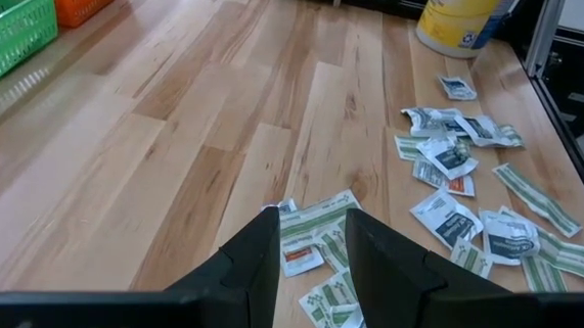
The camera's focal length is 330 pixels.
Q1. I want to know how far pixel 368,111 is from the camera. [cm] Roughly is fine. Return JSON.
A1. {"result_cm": 39}

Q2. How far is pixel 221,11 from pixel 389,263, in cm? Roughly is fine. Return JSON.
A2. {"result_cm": 50}

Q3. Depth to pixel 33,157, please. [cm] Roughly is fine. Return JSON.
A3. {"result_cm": 28}

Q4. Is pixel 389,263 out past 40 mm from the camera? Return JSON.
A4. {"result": true}

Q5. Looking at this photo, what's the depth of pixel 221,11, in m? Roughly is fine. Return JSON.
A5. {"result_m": 0.49}

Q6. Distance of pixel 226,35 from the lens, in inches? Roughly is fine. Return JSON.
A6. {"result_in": 18}

